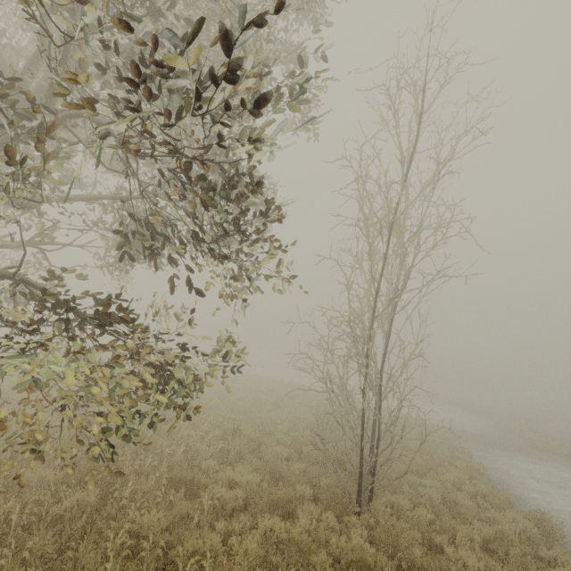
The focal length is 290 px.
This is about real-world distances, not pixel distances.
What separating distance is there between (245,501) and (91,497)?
10.8ft

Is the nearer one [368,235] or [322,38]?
[322,38]

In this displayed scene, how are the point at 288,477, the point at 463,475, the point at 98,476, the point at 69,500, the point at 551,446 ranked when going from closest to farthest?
the point at 69,500 → the point at 98,476 → the point at 288,477 → the point at 463,475 → the point at 551,446

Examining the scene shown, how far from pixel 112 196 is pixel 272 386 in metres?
23.2

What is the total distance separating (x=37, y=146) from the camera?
8.89 ft

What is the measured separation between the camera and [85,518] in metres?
5.03

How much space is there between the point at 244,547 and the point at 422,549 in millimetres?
4049

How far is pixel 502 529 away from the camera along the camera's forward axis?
6582mm

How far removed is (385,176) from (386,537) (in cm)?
760

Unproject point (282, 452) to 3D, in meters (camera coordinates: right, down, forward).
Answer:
(-0.10, 5.55, 9.47)

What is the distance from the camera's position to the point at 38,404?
368 cm

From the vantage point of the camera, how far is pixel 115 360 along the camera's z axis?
4.01 m

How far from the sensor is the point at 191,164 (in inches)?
117

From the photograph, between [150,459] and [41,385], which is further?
[150,459]

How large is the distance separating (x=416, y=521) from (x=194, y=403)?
38.3 feet

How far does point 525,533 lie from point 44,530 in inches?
392

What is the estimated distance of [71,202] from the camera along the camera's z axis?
21.9ft

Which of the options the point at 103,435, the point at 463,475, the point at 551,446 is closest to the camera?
the point at 103,435

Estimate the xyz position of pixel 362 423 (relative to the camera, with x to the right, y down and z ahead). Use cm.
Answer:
(191, 342, 708)

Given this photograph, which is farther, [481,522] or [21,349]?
[481,522]

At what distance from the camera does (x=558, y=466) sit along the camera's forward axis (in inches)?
700

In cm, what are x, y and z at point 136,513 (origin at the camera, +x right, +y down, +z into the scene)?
(-259, 395, 495)

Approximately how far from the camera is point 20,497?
5.71 meters
